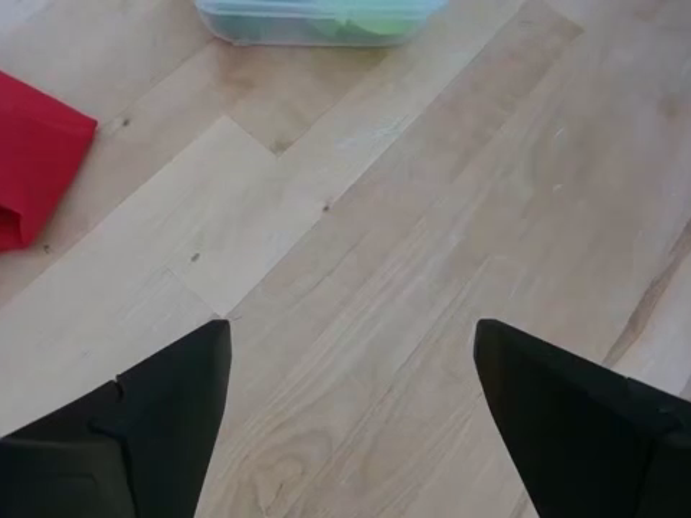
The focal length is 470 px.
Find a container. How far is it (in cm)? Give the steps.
Position in the image: (297, 23)
Endpoints: (205, 23), (425, 23)
Size in the image = 425 - 205 = 220 px
Physical size ~ 14.2 cm
Distance from the camera = focal length * physical size / size in the image = 470 * 14.2 / 220 = 30.3 cm
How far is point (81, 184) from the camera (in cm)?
27.9
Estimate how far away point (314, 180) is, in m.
0.296
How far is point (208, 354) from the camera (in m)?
0.087
